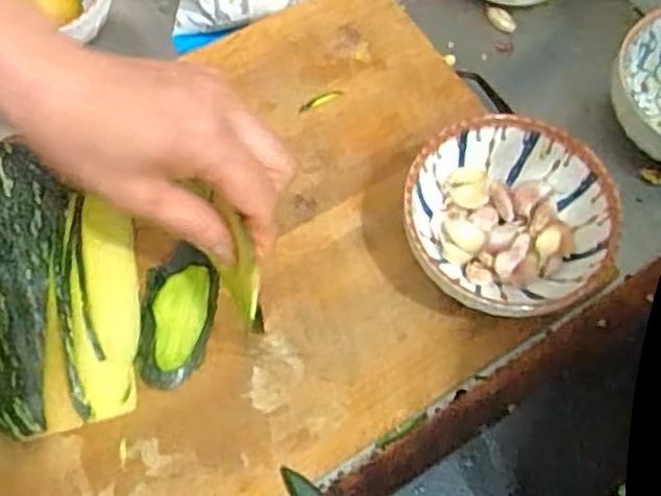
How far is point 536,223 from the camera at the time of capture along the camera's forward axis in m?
0.41

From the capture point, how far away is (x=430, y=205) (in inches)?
16.40

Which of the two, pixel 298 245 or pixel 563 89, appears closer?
pixel 298 245

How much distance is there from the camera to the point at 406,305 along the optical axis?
1.360 feet

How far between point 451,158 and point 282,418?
17.7cm

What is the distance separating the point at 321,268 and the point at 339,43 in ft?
0.55

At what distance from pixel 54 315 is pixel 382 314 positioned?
17.7 cm

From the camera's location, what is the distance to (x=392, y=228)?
0.43 metres

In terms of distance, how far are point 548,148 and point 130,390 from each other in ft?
0.89

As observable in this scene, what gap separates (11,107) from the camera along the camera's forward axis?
281 mm

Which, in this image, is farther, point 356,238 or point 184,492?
point 356,238

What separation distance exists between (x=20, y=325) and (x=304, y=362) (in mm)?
150

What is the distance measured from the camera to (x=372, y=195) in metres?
0.44

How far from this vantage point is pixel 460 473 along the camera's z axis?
1.096 ft

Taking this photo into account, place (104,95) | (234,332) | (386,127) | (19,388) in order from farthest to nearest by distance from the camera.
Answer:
(386,127), (234,332), (19,388), (104,95)

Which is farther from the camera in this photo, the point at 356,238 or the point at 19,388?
the point at 356,238

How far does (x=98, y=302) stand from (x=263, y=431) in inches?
4.41

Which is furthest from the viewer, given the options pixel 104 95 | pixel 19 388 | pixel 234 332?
pixel 234 332

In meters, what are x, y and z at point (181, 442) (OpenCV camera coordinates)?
(-0.079, 0.104, 0.376)

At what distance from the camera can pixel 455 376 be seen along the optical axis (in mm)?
403

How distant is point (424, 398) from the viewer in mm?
395

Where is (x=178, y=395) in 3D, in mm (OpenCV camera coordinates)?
(-83, 81, 387)

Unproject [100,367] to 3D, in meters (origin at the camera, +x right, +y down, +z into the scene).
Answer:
(-0.116, 0.060, 0.357)
